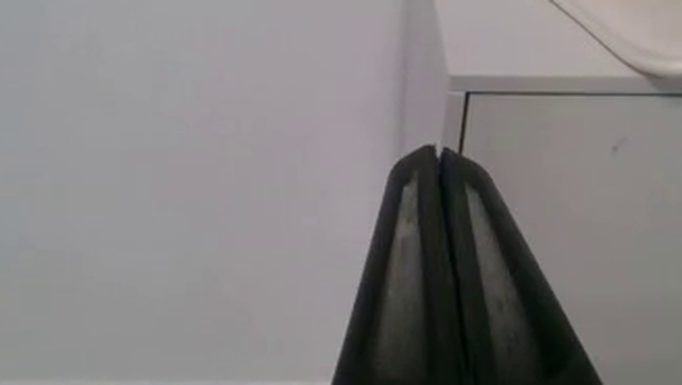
Measured from the camera, the spot at pixel (371, 40) is 60.4 cm away.
The spot at pixel (159, 142) and the spot at pixel (129, 148) sit about 3.0 cm from each other.
Looking through the camera, the spot at pixel (159, 142) is about 67.8 cm away.
The spot at pixel (678, 138) appears at a camera distance of 34.2 cm.
The spot at pixel (366, 32) and the spot at pixel (649, 134) differ in depth, and the closer of them is the spot at pixel (649, 134).
